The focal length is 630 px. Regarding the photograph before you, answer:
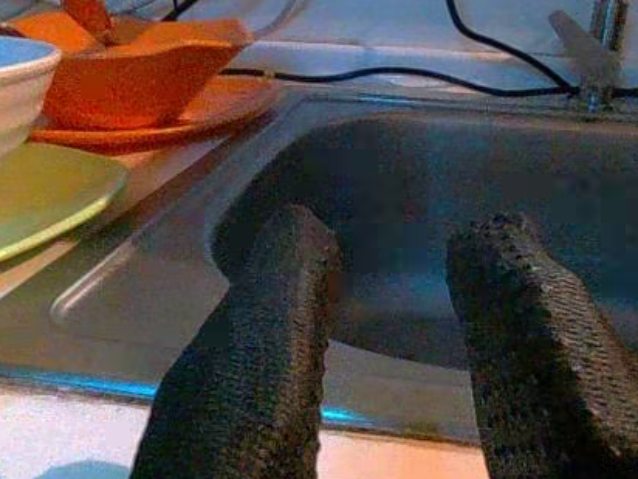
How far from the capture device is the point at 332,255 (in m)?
0.093

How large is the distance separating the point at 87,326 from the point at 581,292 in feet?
0.495

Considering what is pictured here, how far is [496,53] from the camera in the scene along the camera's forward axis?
49.8cm

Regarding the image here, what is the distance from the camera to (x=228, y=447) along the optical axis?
0.197ft

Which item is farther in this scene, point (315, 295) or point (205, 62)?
point (205, 62)

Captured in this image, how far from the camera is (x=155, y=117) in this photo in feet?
1.213

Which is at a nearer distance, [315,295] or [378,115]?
[315,295]

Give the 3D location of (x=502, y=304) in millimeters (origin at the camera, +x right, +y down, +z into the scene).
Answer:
(24, 8, 81)

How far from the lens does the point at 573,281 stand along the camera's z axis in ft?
0.259

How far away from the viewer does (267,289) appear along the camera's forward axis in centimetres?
7.8

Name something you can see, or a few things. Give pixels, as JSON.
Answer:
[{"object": "basin", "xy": [555, 230]}]

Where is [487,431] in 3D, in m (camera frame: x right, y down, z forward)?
(0.023, 0.026, 0.086)

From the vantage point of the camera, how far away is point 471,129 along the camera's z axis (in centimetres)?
43.4

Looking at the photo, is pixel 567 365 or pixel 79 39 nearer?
pixel 567 365

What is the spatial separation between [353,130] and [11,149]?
24.7 centimetres

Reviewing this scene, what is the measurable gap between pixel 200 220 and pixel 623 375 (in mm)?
217

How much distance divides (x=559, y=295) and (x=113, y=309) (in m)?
0.154

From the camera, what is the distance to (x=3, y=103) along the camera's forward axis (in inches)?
8.01
